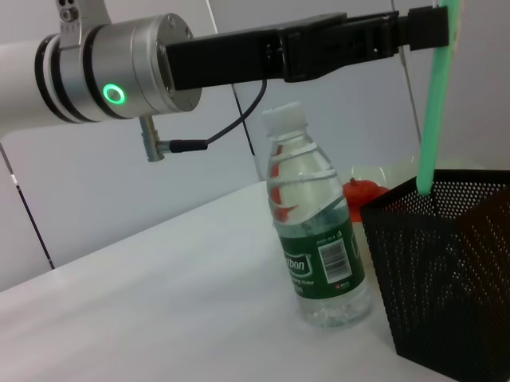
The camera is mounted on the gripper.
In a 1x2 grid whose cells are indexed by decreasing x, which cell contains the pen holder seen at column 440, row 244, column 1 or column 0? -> Column 0.
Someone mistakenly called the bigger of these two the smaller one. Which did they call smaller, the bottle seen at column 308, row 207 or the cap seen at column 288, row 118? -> The bottle.
